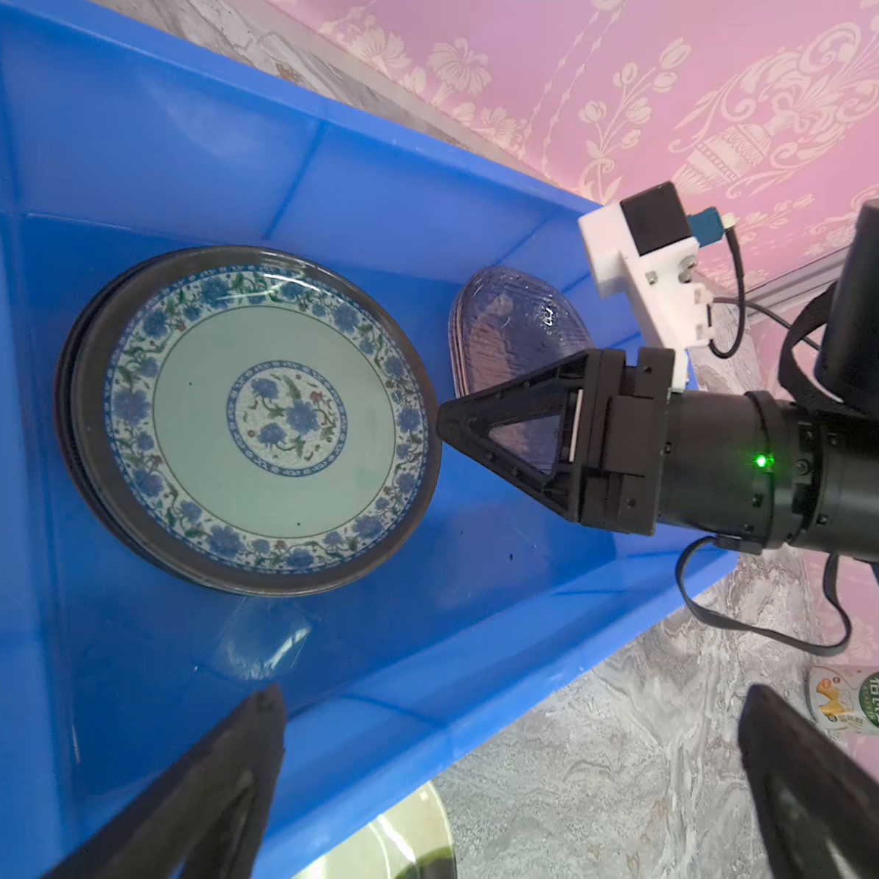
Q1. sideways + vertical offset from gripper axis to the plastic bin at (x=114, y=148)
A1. 5.7 inches left, 3.7 inches up

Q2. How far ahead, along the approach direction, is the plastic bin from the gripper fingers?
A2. ~5.8 inches

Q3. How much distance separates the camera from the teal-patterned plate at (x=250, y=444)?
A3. ~8.5 inches

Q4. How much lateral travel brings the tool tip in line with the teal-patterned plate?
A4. 4.4 inches left

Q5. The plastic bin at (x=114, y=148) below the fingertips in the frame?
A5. no

